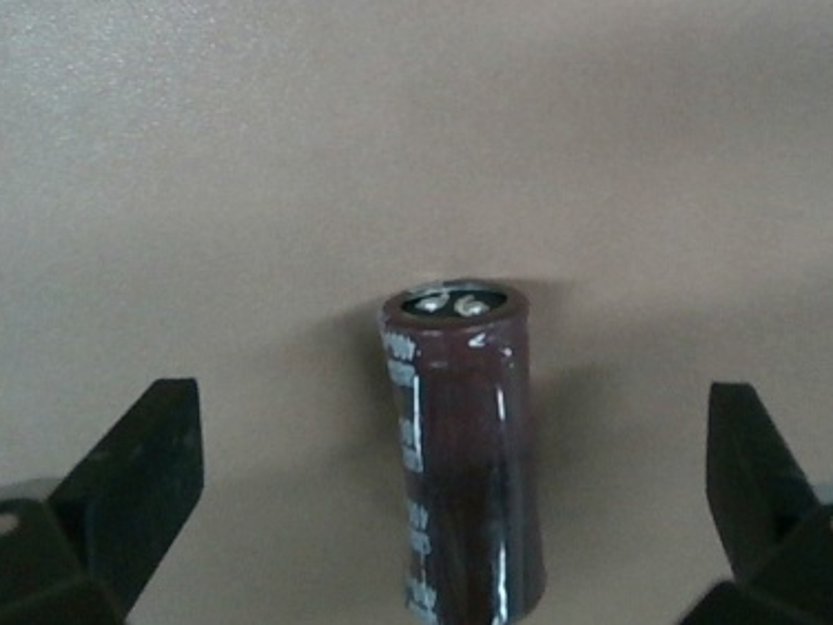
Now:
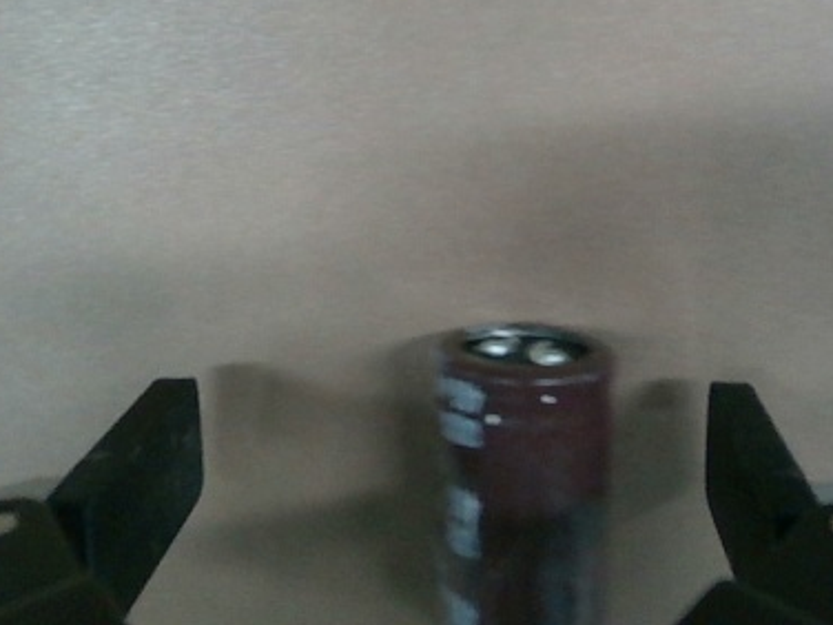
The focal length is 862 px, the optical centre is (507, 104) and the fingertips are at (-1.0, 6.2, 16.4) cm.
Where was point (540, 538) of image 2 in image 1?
[481, 487]
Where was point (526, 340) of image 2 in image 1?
[455, 294]
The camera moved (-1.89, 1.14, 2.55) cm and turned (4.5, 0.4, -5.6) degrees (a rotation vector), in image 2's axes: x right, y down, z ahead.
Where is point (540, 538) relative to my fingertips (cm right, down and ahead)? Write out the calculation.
In image 1: (481, 487)
Lens distortion: small
Corrected for the turn = (481, 487) rotated by (-4.5, -0.4, 5.6) degrees = (432, 566)
Disparity in x = 432 − 540 = -108 px
Pixels from centre = 432 − 507 = -75 px
Depth = (focal length × move right − pixels from centre × move ahead) ÷ disparity = (862 × (-1.89) − (-75) × 2.55) ÷ (-108) = (-1629.18 − (-191.25)) ÷ (-108) = -1437.93 ÷ (-108) = 13.3 cm
Right of the camera = (x − centre x) × depth ÷ focal length = (540 − 507) × 13.3 ÷ 862 = 0.5 cm
Down from the camera = (y − centre y) × depth ÷ focal length = (538 − 104) × 13.3 ÷ 862 = 6.7 cm
From the fingertips = (right, down, depth) − fingertips = (0.5, 6.7, 13.3) − (-1.0, 6.2, 16.4) = (1.5, 0.5, -3.1) cm
Between the fingers? maybe
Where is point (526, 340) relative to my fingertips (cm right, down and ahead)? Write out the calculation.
In image 1: (455, 294)
Lens distortion: small
Corrected for the turn = (455, 294) rotated by (-4.5, -0.4, 5.6) degrees = (426, 360)
Disparity in x = 426 − 526 = -100 px
Pixels from centre = 426 − 507 = -81 px
Depth = (focal length × move right − pixels from centre × move ahead) ÷ disparity = (862 × (-1.89) − (-81) × 2.55) ÷ (-100) = (-1629.18 − (-206.55)) ÷ (-100) = -1422.63 ÷ (-100) = 14.2 cm
Right of the camera = (x − centre x) × depth ÷ focal length = (526 − 507) × 14.2 ÷ 862 = 0.3 cm
Down from the camera = (y − centre y) × depth ÷ focal length = (340 − 104) × 14.2 ÷ 862 = 3.9 cm
From the fingertips = (right, down, depth) − fingertips = (0.3, 3.9, 14.2) − (-1.0, 6.2, 16.4) = (1.3, -2.3, -2.2) cm
Between the fingers? no
